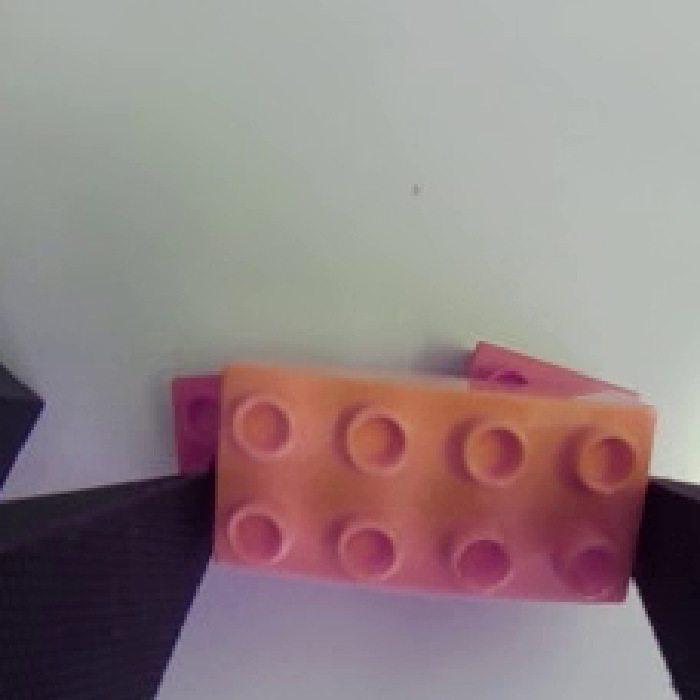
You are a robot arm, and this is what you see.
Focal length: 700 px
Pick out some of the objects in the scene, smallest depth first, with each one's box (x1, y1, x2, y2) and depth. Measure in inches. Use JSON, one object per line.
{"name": "pink toy brick", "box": [169, 375, 221, 473], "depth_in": 4.8}
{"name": "pink toy brick", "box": [467, 341, 636, 399], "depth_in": 5.3}

